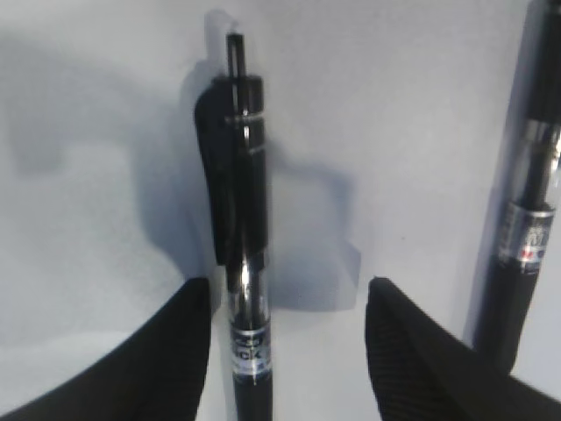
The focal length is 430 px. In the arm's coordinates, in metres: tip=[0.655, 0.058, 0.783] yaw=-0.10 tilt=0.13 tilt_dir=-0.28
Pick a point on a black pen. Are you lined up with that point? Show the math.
Black pen: at (243, 254)
Spot straight below the gripper: (285, 294)
Offset right in the image ≈ -0.012 m
Offset up in the image ≈ 0.020 m
Image right, in the arm's axes = (cos(yaw), sin(yaw)) = (cos(-0.10), sin(-0.10)) = (0.995, -0.100)
Image up, in the arm's axes = (-sin(yaw), cos(yaw)) = (0.100, 0.995)
Move = offset right * image right + offset up * image up = -0.012 * (0.995, -0.100) + 0.020 * (0.100, 0.995) = (-0.010, 0.021) m
Target = tip + move = (0.655, 0.058) + (-0.010, 0.021) = (0.645, 0.079) m
Length of the move = sqrt((-0.010)^2 + 0.021^2) = 0.023 m
Lined up (within 0.02 m)? 0.023 >= 0.02, so no
